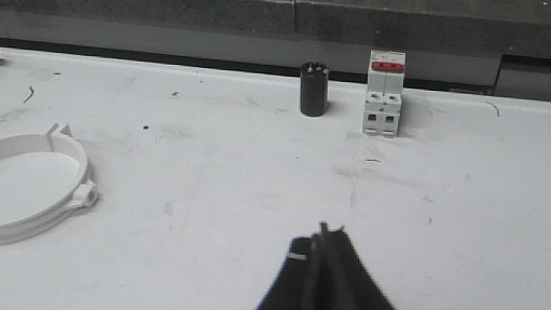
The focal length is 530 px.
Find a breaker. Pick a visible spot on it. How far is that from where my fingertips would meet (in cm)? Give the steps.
Where the fingertips would meet: at (326, 276), depth ≈ 11.7 cm
Breaker: at (386, 64), depth ≈ 50.9 cm
Forward = object depth − fingertip depth = 50.9 − 11.7 = 39.2 cm
Right of the fingertips ≈ 6.8 cm
Down from the fingertips ≈ -9.5 cm
Distance = √(forward² + right² + down²) = √(39.2² + 6.8² + (-9.5)²) = 40.9 cm
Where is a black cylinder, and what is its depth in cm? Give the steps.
Position in the image: (314, 72)
Edges: (314, 63), (314, 116)
Apparent size = 116 − 63 = 53 px
Real size ≈ 5.6 cm
Distance = focal length × real size / apparent size = 530 × 5.6 / 53 = 56.0 cm
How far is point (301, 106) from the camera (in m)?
0.563
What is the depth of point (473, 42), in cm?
55.4
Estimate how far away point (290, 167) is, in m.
0.498
